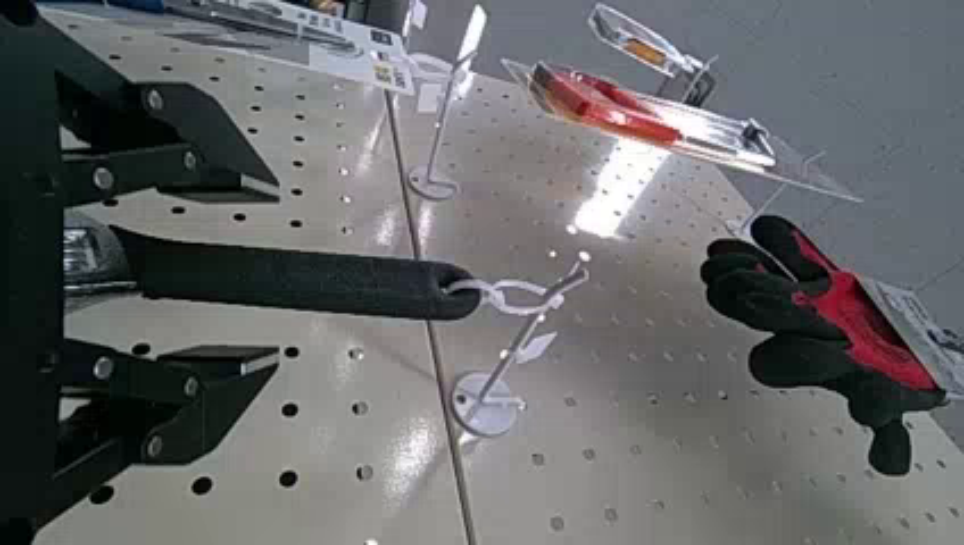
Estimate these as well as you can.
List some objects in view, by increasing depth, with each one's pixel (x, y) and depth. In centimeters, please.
1. red black glove: [828, 332], 21.3 cm
2. white metal pegboard hook: [483, 403], 23.8 cm
3. red tool in packaging: [578, 96], 30.6 cm
4. white metal pegboard hook: [421, 178], 35.0 cm

